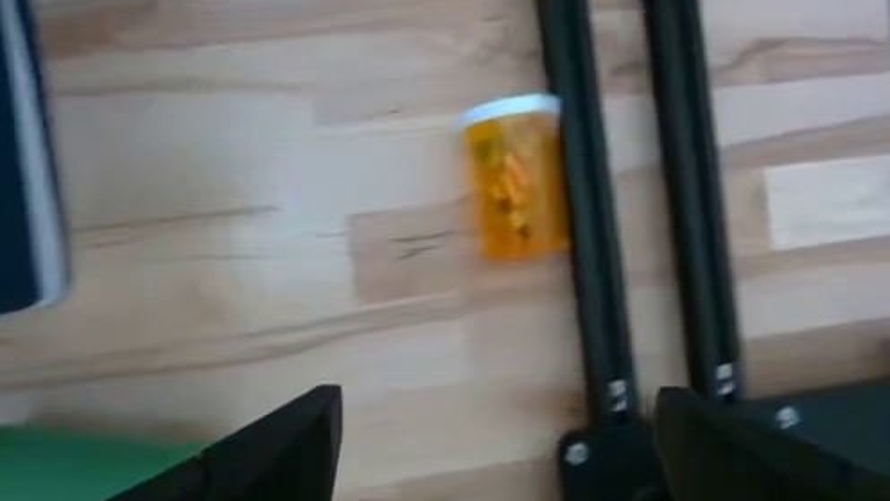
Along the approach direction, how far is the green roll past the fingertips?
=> Around 11 centimeters to go.
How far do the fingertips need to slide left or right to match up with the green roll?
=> Should be 18 centimeters to the left.
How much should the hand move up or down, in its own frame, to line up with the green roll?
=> 9 centimeters down in the tool frame.
